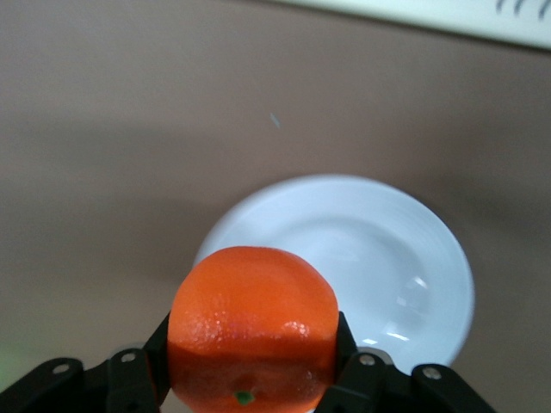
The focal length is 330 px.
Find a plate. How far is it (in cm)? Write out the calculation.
Pixel: (393, 262)
Opposite edges: (245, 199), (471, 317)
Span in the image = sqrt((471 - 245)^2 + (317 - 199)^2) = 255 px
Actual span ≈ 20.3 cm
Distance = focal length * actual span / span in the image = 330 * 20.3 / 255 = 26.3 cm
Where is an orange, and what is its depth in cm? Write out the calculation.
Pixel: (253, 320)
Opposite edges: (168, 329), (336, 329)
Span in the image = 336 - 168 = 168 px
Actual span ≈ 6.3 cm
Distance = focal length * actual span / span in the image = 330 * 6.3 / 168 = 12.4 cm
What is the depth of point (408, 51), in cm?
23.3
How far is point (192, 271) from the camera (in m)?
0.14
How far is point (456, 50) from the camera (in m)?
0.23
